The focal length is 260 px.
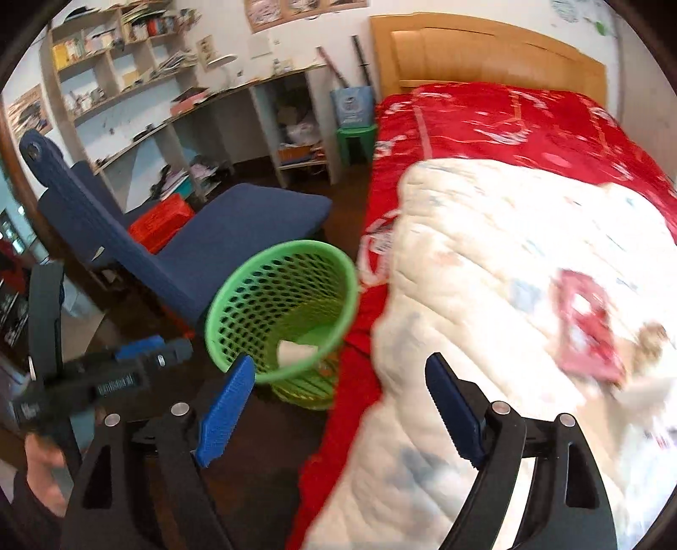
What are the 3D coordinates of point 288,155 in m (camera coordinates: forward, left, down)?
(1.487, 0.314, -0.840)

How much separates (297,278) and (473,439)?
0.482m

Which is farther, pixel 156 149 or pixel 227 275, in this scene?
pixel 156 149

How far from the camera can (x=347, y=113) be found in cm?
140.4

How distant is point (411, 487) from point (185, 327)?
1035 mm

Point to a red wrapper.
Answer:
[586,330]

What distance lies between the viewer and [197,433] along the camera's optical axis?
0.063m

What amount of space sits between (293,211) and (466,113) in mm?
801

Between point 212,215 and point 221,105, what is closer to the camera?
point 212,215

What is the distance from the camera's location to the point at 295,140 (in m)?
1.428

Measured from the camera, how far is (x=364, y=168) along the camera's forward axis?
63.64 inches

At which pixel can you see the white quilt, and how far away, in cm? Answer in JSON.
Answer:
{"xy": [487, 262], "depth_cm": 25.2}

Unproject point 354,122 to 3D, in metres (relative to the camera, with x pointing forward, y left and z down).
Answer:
(1.439, -0.109, -1.070)

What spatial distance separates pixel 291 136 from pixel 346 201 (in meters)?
0.576

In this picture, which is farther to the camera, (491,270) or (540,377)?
(491,270)

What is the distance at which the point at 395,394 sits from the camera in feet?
0.682

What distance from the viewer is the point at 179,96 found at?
1.377m

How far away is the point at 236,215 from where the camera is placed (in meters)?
0.630

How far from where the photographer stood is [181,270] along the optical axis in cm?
52.7
